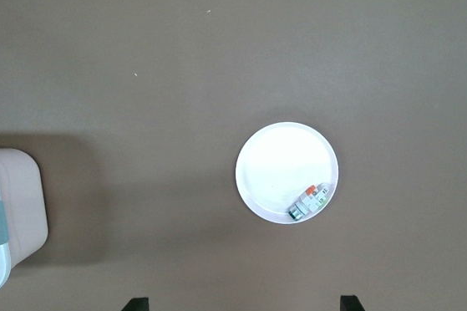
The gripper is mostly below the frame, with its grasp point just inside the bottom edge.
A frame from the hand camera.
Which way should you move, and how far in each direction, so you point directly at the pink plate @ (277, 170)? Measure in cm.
right 3.5; up 3.4
